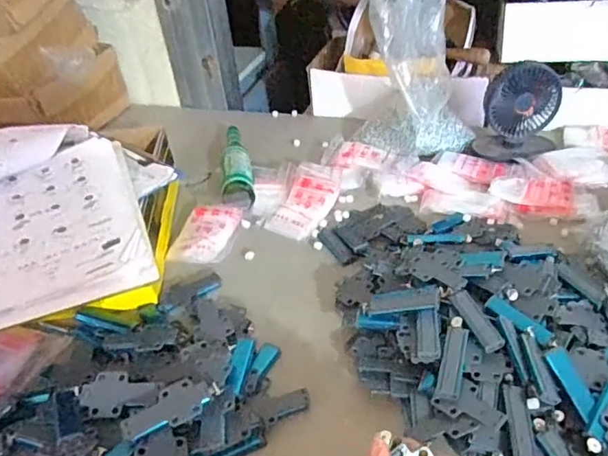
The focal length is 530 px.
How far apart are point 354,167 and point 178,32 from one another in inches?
18.78

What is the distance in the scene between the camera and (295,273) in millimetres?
698

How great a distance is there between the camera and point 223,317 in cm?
62.8

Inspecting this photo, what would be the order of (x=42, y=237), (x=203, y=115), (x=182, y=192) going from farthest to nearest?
(x=203, y=115)
(x=182, y=192)
(x=42, y=237)

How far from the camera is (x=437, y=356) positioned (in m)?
0.506

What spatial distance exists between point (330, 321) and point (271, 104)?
92.7 cm

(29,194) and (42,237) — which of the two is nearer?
(42,237)

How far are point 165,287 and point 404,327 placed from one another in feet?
1.043

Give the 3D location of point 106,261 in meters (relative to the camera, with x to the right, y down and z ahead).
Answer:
(-0.193, 0.036, 0.560)

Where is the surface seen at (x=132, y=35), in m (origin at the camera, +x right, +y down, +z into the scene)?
(-0.328, -0.378, 1.127)

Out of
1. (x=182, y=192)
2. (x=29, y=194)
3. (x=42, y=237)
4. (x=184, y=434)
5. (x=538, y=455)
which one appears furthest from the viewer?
(x=182, y=192)

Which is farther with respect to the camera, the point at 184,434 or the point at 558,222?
the point at 558,222

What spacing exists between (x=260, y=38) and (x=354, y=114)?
534 millimetres

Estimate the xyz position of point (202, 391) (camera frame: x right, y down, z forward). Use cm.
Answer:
(-9.1, 15.2, 49.8)

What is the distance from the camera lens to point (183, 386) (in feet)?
1.663

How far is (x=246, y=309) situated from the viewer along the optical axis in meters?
0.650

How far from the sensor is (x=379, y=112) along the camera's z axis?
1.031 meters

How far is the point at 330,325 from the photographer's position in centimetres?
62.4

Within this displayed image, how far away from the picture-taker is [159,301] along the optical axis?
67.4cm

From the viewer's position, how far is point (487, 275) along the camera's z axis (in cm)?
57.6

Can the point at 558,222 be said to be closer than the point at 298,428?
No

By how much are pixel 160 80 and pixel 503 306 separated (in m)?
0.888

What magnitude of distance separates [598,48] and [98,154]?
2.870ft
